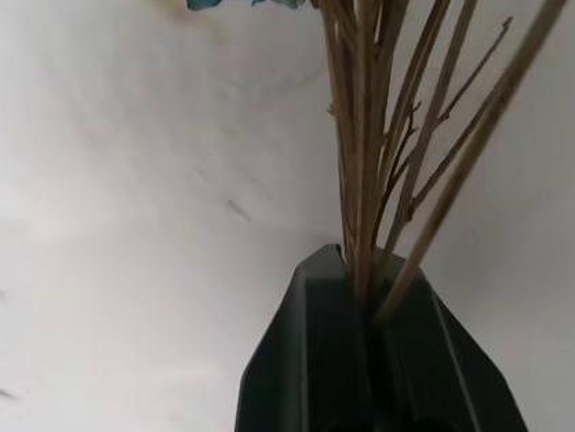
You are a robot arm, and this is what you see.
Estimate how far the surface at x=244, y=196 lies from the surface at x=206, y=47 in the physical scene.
approx. 3.1 centimeters

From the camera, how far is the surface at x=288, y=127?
approx. 11.0 centimeters

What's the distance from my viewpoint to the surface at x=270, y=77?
approx. 10.8 centimeters

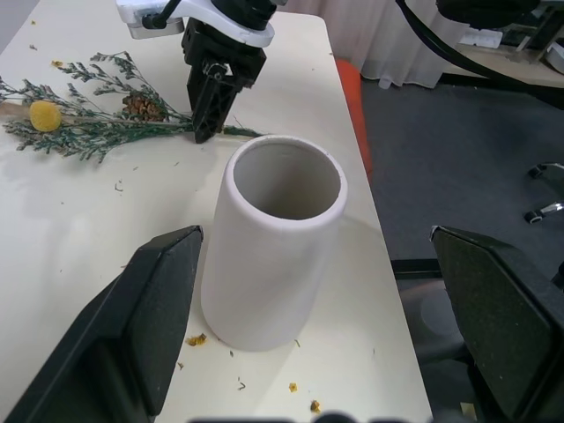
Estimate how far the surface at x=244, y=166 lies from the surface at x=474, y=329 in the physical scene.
approx. 12.5 centimeters

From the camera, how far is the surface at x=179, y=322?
approx. 8.2 centimeters

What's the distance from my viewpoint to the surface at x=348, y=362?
approx. 24.0 centimeters

